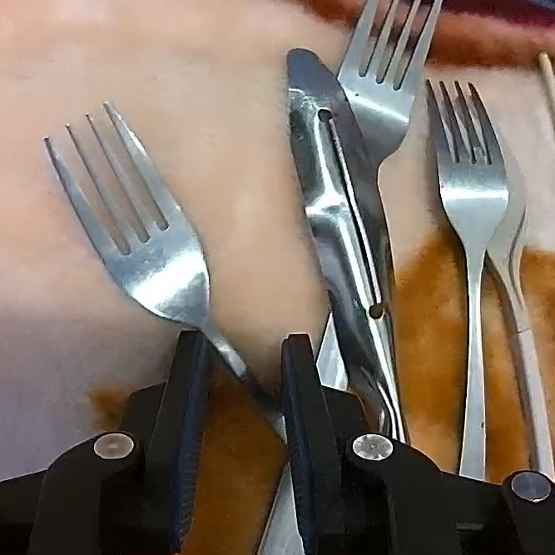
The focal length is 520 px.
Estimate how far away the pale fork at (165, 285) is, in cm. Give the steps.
True span ≈ 1.9 cm
Edges: (138, 302), (206, 261)
Span in the image = sqrt((206 - 138)^2 + (302 - 261)^2) = 79 px
Distance from the camera = focal length * true span / span in the image = 520 * 1.9 / 79 = 12.5 cm
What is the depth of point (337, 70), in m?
0.150
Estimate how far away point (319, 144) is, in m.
0.139
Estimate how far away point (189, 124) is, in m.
0.134
